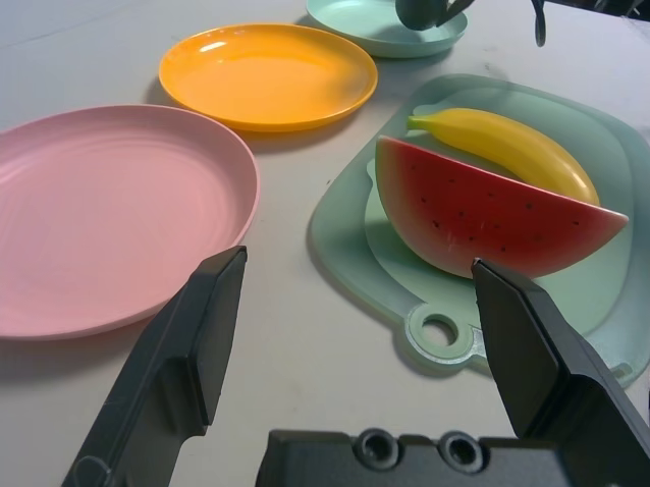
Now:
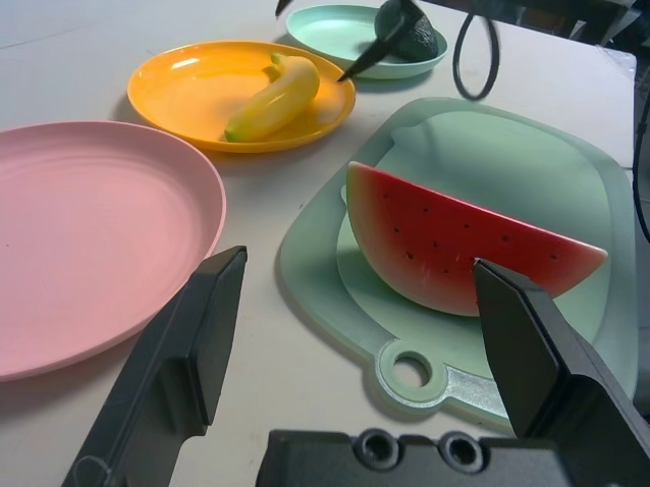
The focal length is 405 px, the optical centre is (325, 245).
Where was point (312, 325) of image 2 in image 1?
[344, 291]
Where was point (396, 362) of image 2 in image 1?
[424, 324]
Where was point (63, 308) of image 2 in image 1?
[116, 275]
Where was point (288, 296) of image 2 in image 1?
[321, 265]
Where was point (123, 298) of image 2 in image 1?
[169, 266]
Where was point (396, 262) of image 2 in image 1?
[423, 231]
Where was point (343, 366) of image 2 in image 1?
[375, 327]
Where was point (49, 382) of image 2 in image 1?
[109, 340]
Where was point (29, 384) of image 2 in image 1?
[92, 341]
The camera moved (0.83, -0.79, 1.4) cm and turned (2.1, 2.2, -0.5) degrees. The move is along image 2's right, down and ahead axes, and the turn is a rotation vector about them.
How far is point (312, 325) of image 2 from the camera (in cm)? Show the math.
Match in image 1: (344, 291)
Lens distortion: small
With the camera's turn undone = (344, 291) rotated by (-2.1, -2.2, 0.5) degrees = (328, 306)
Disparity in y = 306 - 325 = -19 px
Pixels from centre = 306 - 245 = 61 px
Depth = (focal length * move down - pixels from centre * move ahead) / disparity = (405 * (-0.79) - 61 * 1.4) / (-19) = (-319.95 - 85.4) / (-19) = -405.35 / (-19) = 21.3 cm
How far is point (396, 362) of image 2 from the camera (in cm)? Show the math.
Match in image 1: (424, 324)
Lens distortion: small
With the camera's turn undone = (424, 324) rotated by (-2.1, -2.2, 0.5) degrees = (408, 340)
Disparity in y = 340 - 362 = -22 px
Pixels from centre = 340 - 245 = 95 px
Depth = (focal length * move down - pixels from centre * move ahead) / disparity = (405 * (-0.79) - 95 * 1.4) / (-22) = (-319.95 - 133) / (-22) = -452.95 / (-22) = 20.6 cm
